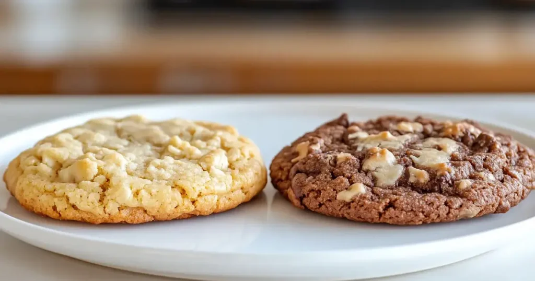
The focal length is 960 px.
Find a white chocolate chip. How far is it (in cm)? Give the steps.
Pixel: (380, 140)
Endpoints: (350, 138), (411, 137)
Apparent size = sqrt((411 - 350)^2 + (138 - 137)^2) = 61 px
Physical size ≈ 1.9 cm
Distance = focal length * physical size / apparent size = 960 * 1.9 / 61 = 29.9 cm
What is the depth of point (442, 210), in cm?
26.2
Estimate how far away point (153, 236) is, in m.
0.26
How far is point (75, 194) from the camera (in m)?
0.27
